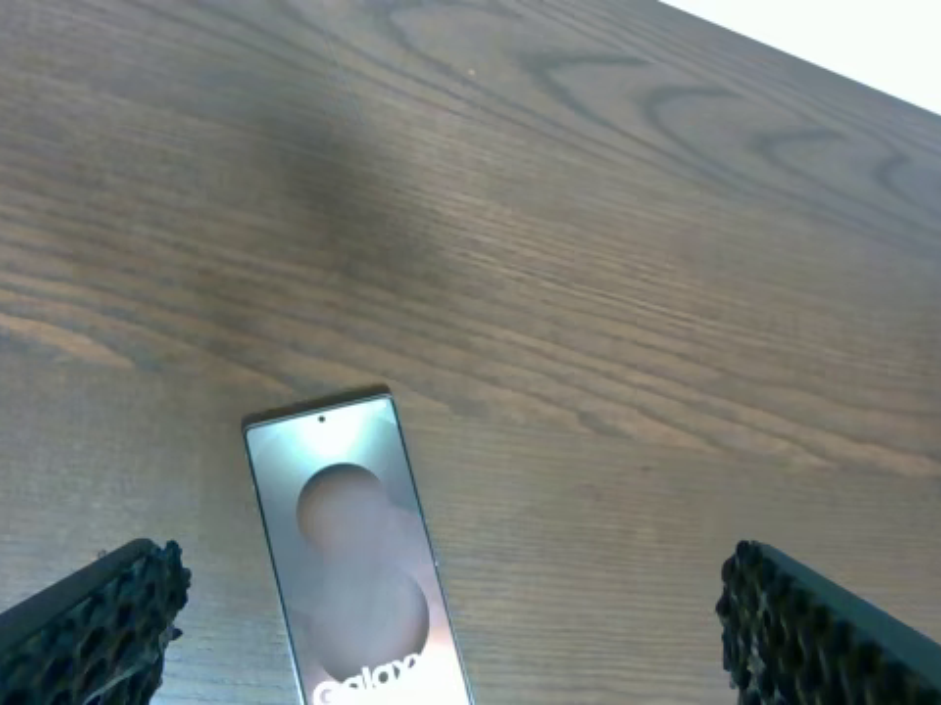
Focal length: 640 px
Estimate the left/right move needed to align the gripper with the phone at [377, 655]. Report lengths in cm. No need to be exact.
left 4 cm
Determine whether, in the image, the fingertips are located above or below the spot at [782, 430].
below
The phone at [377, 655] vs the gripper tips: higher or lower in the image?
lower
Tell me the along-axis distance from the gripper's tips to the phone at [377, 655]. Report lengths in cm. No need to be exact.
14 cm
